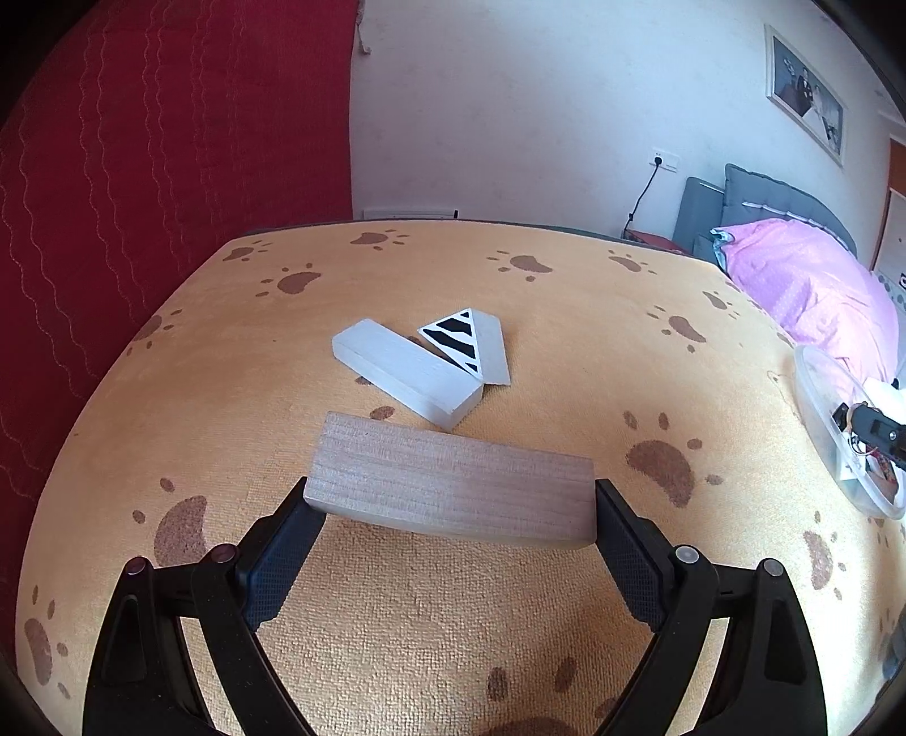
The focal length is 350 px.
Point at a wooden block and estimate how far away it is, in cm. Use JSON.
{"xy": [407, 479], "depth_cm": 9.7}
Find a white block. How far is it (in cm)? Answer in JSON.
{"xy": [470, 336], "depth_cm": 18.2}
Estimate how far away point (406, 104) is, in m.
1.04
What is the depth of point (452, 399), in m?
0.17
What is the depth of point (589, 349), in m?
0.23
